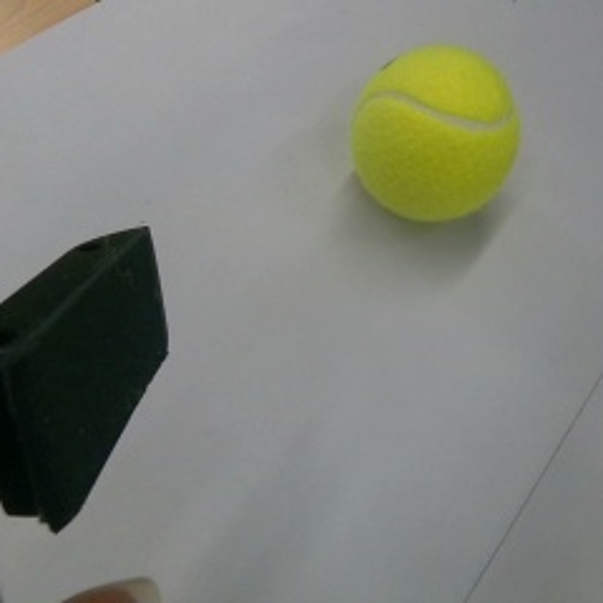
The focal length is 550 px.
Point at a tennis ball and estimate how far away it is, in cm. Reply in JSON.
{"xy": [435, 121], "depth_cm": 18.8}
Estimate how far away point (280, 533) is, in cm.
17.8
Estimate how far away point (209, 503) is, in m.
0.179
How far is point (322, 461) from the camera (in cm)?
19.0
